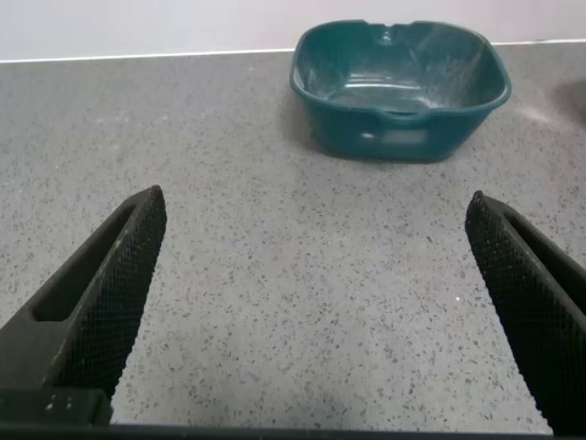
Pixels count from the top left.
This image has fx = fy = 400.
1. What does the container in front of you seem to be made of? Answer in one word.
Plastic
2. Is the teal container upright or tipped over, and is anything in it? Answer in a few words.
Upright and empty
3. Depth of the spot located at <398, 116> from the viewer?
35.7 cm
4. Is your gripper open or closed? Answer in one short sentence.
My gripper is open.
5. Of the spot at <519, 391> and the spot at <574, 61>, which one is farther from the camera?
the spot at <574, 61>
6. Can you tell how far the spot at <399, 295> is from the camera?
30.6 cm
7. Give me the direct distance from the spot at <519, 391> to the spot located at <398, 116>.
23.2 cm
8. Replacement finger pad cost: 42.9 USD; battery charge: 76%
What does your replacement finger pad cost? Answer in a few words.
42.9 USD
